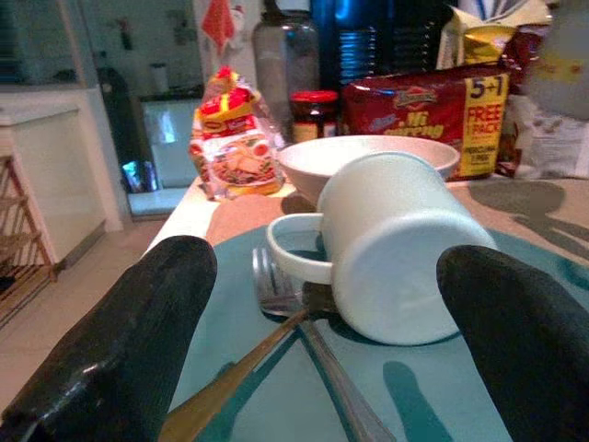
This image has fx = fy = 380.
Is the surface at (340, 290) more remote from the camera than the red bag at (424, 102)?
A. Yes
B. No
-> B
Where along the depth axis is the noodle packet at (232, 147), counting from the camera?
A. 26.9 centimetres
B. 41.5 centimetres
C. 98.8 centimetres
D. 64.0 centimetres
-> B
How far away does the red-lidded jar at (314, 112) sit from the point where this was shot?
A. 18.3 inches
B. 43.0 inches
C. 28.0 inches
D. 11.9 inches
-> A
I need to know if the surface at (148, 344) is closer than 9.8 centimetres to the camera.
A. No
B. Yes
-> B
